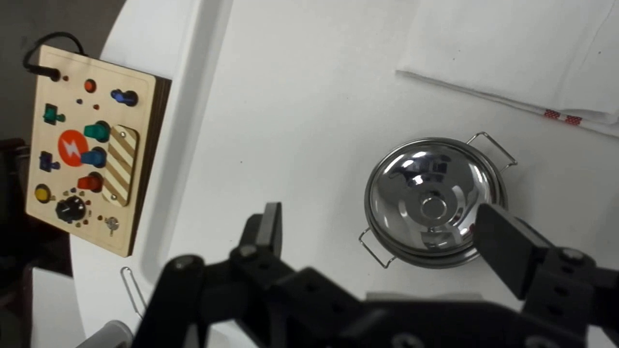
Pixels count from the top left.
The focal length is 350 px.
[request] Give me the range from the camera to the spot at [592, 37]. I need it in millimetres.
[reply] 239 mm
[request] Between the spot at [258, 173] and the wooden button board at [104, 144], what's the distance? I need it in millimetres.
[reply] 170 mm
[request] Tell me the distance between the camera and the spot at [356, 131]. I need it in millimetres.
[reply] 312 mm
[request] What distance is there between the spot at [312, 212] and the lid at [415, 188]? I need it in millimetres.
[reply] 102 mm
[request] Could you estimate how far the lid at [415, 188] is from the camera? I need it in millimetres.
[reply] 278 mm
[request] Find the depth of the wooden button board at [104, 144]. I need it in millimetres.
[reply] 373 mm
[request] Depth to the spot at [312, 212], please. I need it in millimetres.
[reply] 336 mm
[request] Please tell me whether the spot at [258, 173] or the spot at [20, 297] is farther from the camera.
[reply] the spot at [20, 297]
